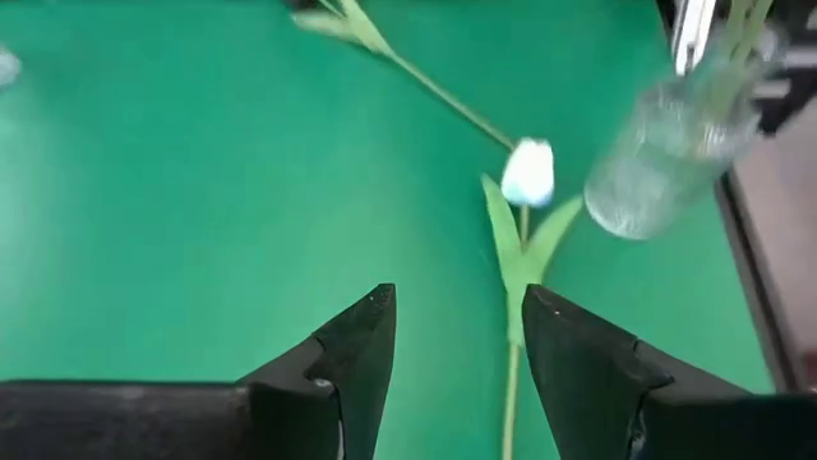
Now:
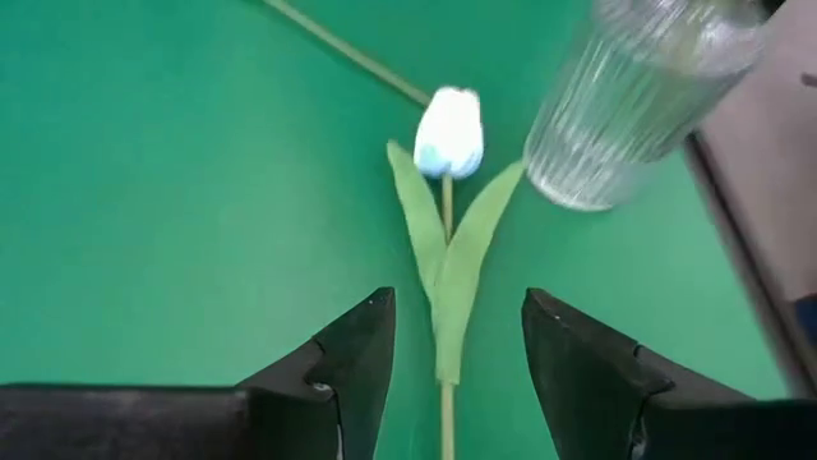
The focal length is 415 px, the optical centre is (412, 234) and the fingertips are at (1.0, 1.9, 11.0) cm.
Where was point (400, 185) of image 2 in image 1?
[489, 208]
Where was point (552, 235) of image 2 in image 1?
[602, 255]
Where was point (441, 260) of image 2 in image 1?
[516, 263]
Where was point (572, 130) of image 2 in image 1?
[618, 181]
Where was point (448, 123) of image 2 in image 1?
[528, 165]
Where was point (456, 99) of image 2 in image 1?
[534, 147]
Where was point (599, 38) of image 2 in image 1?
[638, 125]
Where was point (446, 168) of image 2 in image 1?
[524, 198]
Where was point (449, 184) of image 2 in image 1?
[527, 210]
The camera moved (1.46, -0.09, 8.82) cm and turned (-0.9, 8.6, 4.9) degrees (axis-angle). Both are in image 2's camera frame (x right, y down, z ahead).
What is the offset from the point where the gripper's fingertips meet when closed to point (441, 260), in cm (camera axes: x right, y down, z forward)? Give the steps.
Same point in image 1: (516, 263)
Lens distortion: small, but there's too little parallax to triangulate reliably
Depth by eye ≈ 18.6 cm
Right of the camera = (x − centre x) × depth / focal length = (441 − 412) × 18.6 / 415 = 1.3 cm
Down from the camera = (y − centre y) × depth / focal length = (260 − 234) × 18.6 / 415 = 1.2 cm
From the fingertips = (right, down, depth) − fingertips = (1.3, 1.2, 18.6) − (1.0, 1.9, 11.0) = (0.3, -0.7, 7.6) cm
Between the fingers? no
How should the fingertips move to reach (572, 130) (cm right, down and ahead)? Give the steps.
Same point in image 1: (618, 181)
Lens distortion: small
Corrected for the turn = (618, 181) rotated by (0.9, -8.6, -4.9) degrees = (541, 164)
Disparity in y = 164 − 130 = 34 px
Pixels from centre = 164 − 234 = -70 px
Depth = (focal length × move down − pixels from centre × move ahead) / disparity = (415 × (-0.09) − (-70) × 8.82) / 34 = (-37.35 − (-617.4)) / 34 = 580.05 / 34 = 17.1 cm
Right of the camera = (x − centre x) × depth / focal length = (572 − 412) × 17.1 / 415 = 6.6 cm
Down from the camera = (y − centre y) × depth / focal length = (130 − 234) × 17.1 / 415 = -4.3 cm
From the fingertips = (right, down, depth) − fingertips = (6.6, -4.3, 17.1) − (1.0, 1.9, 11.0) = (5.6, -6.2, 6.1) cm
Between the fingers? no
